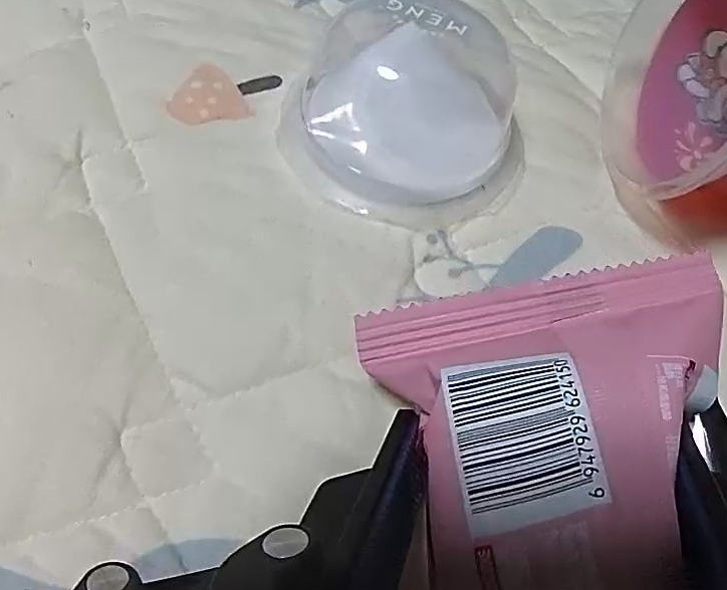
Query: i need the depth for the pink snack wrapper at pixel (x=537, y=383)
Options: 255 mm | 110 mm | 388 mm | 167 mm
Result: 110 mm
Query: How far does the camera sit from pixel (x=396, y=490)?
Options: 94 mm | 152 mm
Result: 94 mm
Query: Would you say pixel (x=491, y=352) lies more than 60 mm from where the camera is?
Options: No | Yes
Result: Yes
